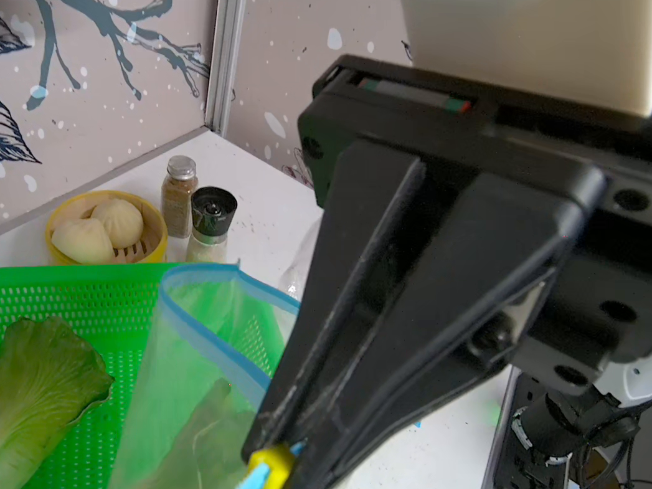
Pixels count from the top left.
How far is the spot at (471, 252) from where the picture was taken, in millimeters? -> Roughly 94 millimeters.
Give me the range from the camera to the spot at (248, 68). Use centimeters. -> Close to 91.5 centimeters.
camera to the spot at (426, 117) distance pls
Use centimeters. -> 11.1 centimeters, roughly.
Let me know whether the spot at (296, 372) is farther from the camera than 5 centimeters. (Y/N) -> Y
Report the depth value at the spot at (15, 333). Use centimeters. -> Approximately 33.0 centimeters.
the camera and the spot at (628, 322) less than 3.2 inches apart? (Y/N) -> N
